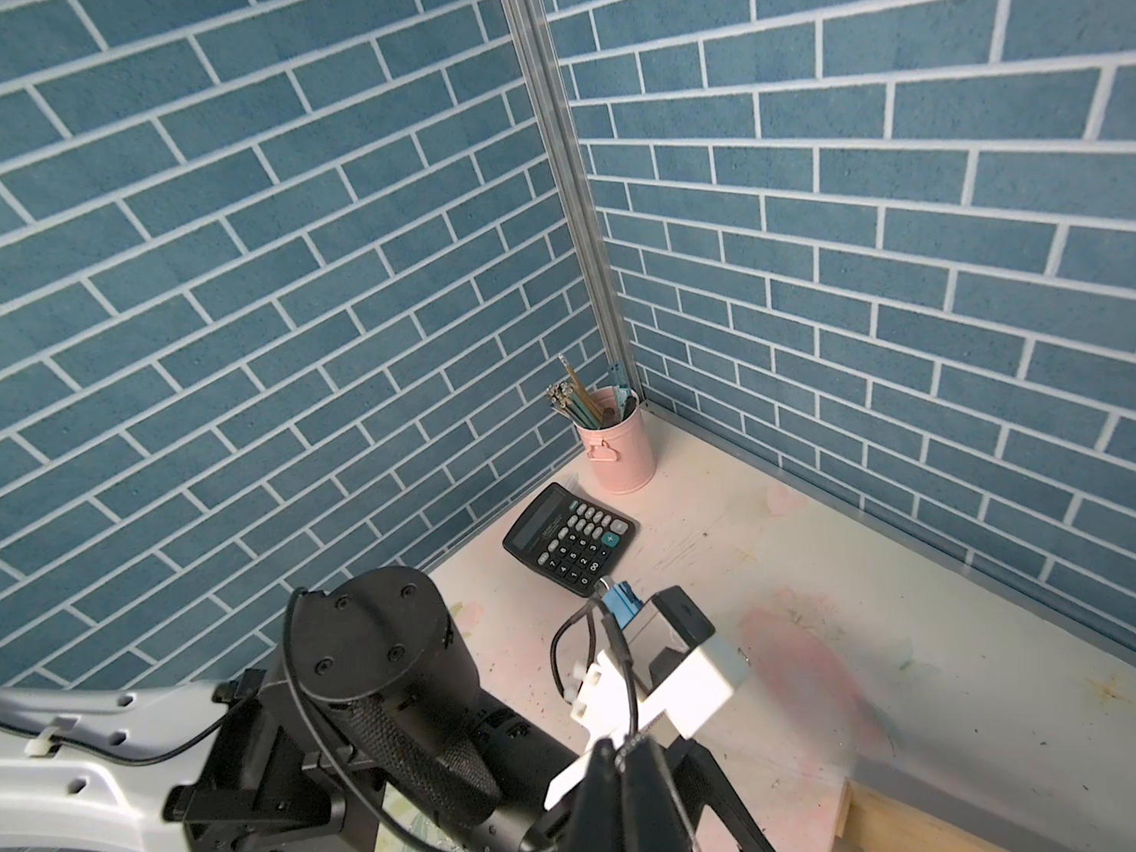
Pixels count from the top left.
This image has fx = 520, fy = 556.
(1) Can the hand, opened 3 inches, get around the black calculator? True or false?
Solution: False
